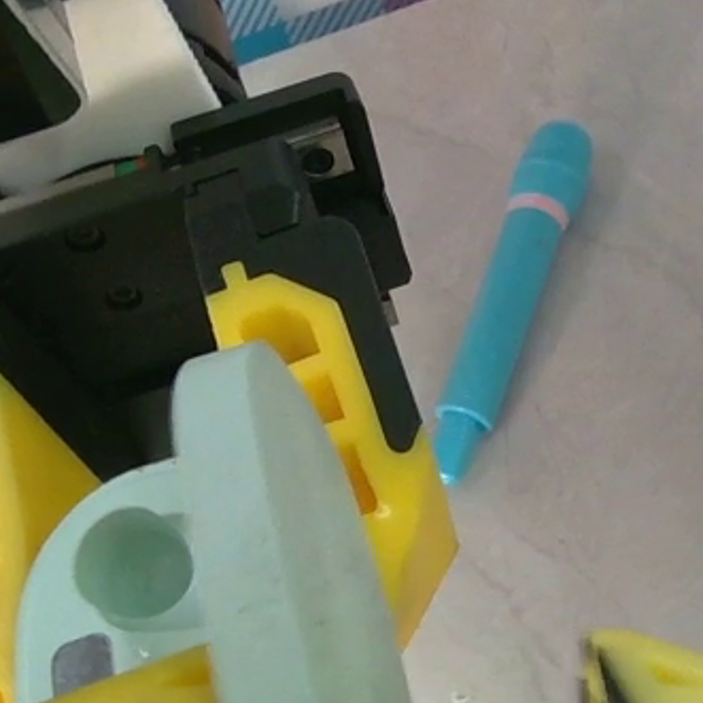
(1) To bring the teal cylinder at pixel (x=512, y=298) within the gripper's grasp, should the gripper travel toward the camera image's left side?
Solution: no
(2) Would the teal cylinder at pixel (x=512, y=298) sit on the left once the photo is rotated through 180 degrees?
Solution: yes
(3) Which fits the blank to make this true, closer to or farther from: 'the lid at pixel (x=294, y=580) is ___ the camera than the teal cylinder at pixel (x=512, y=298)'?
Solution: closer to
